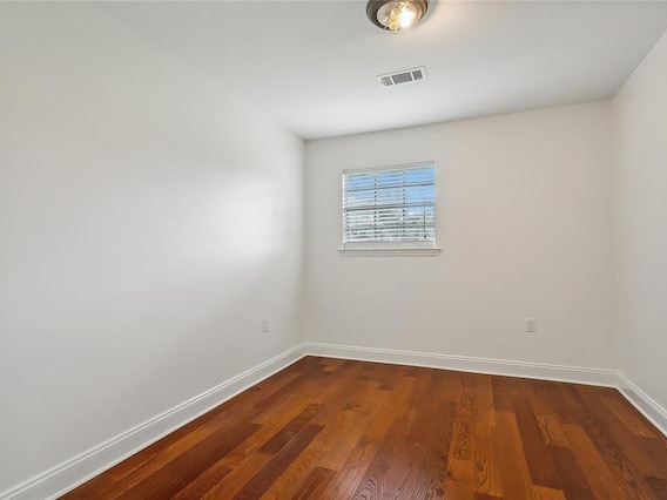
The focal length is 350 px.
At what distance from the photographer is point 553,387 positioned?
110 inches

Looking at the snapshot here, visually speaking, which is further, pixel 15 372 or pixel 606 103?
pixel 606 103

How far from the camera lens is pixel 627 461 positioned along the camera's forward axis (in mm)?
1770

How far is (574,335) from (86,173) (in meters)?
3.61

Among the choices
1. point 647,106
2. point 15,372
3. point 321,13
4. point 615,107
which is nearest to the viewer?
point 15,372

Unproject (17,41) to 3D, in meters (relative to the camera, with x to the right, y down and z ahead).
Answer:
(-1.31, -0.86, 1.47)

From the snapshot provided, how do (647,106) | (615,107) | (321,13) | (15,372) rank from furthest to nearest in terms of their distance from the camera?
(615,107), (647,106), (321,13), (15,372)

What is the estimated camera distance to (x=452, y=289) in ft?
10.8

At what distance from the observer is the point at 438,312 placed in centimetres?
335

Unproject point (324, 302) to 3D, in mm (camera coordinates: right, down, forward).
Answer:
(-92, 563, 3802)

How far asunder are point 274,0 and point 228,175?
1284 mm

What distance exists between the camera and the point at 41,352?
1.54m

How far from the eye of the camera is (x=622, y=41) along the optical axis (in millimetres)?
2076

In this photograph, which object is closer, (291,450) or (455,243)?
(291,450)

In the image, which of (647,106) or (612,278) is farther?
(612,278)

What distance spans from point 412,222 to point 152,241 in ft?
7.72

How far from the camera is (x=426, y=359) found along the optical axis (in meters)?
3.37

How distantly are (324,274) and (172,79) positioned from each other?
2263 millimetres

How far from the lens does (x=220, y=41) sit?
2082mm

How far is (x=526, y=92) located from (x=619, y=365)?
228cm

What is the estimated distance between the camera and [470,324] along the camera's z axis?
10.6 ft

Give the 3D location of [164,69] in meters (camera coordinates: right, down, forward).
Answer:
(-1.03, -1.10, 2.18)

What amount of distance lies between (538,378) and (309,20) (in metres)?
3.20
